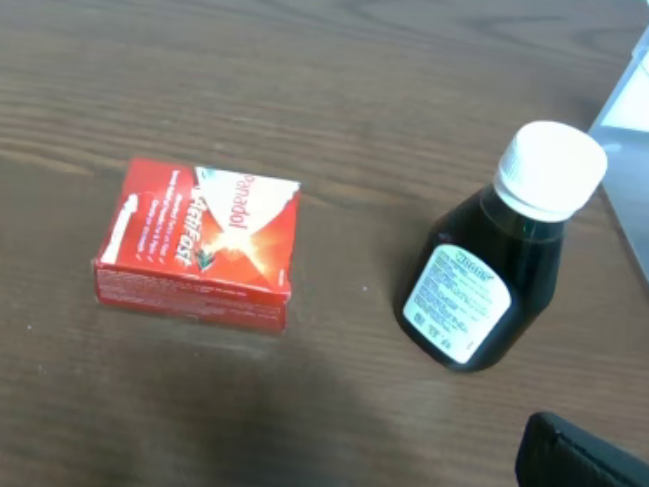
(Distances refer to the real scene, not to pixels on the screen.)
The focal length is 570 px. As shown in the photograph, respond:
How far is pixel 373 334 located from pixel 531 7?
0.412m

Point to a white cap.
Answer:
(550,169)

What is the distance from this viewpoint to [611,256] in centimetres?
33.9

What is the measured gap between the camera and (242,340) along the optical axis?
25.2 centimetres

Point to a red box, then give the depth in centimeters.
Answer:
[197,244], 24.3 centimeters

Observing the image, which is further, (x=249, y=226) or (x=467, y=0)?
(x=467, y=0)

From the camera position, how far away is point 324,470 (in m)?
0.221

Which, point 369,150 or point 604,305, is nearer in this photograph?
point 604,305

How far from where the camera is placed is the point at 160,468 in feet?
0.679

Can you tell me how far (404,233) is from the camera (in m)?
0.318

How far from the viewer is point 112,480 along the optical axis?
200mm

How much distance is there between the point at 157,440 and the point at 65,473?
3.6 cm

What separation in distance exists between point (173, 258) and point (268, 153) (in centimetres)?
12.5

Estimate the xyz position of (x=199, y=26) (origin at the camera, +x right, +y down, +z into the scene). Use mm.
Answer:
(-97, -167, 427)

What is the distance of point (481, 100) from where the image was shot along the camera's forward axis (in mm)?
425

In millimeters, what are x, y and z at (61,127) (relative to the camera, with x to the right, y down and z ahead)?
(-158, -70, 321)

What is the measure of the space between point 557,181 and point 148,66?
0.949 ft

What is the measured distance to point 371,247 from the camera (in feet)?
1.005

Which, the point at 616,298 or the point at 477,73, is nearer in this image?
the point at 616,298
